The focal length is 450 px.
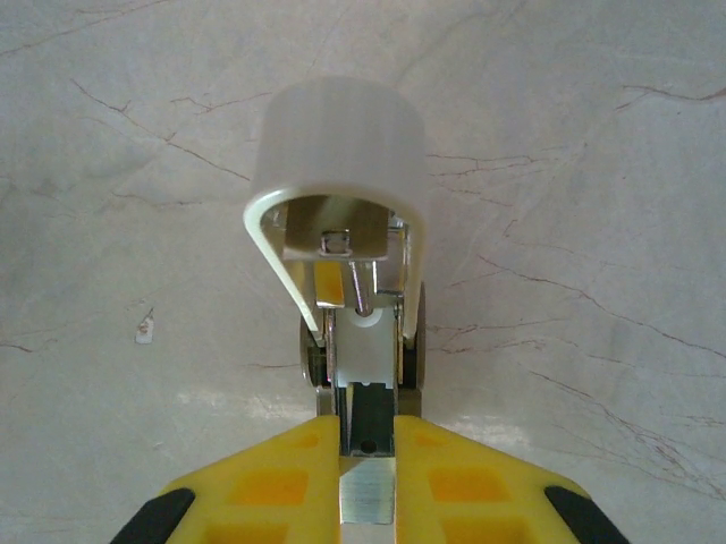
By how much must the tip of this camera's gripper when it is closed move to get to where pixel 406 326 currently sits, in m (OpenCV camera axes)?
(0.009, -0.024, 0.000)

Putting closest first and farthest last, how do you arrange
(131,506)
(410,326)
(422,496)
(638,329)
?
(422,496) < (410,326) < (638,329) < (131,506)

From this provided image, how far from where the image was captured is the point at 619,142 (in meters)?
0.107

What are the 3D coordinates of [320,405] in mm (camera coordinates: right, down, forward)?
(-9, 32, 107)

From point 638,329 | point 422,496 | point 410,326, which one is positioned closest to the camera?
point 422,496

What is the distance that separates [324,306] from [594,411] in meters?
0.080

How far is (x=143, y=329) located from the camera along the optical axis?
0.414ft

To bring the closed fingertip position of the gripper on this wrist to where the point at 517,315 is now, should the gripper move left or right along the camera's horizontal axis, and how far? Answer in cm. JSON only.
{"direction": "right", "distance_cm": 4.0}

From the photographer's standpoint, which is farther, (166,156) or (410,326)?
(166,156)

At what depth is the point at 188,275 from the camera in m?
0.123

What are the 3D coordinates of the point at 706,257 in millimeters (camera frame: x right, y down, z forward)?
(86, -4, 109)

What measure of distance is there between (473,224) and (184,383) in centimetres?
9.2

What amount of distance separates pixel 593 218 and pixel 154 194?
114 mm

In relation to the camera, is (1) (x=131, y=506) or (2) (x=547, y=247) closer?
(2) (x=547, y=247)

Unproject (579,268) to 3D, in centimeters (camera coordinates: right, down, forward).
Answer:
(5.6, -0.1, 11.2)

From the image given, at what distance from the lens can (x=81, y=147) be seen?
121mm

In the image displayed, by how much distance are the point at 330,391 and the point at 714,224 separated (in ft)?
0.332

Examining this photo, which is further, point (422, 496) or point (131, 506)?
point (131, 506)

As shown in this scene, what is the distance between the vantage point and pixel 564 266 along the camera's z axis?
0.112m

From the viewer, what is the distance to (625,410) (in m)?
0.116

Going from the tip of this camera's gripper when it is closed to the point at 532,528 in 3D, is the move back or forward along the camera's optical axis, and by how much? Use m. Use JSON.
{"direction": "back", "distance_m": 0.038}

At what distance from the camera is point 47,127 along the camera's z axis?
0.121 m

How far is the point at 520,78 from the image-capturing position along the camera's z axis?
0.351 feet

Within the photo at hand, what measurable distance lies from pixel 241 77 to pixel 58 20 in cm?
5.1

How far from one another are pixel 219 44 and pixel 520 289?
3.91 inches

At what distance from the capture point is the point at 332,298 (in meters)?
0.087

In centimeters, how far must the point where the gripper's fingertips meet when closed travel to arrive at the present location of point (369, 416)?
0.8
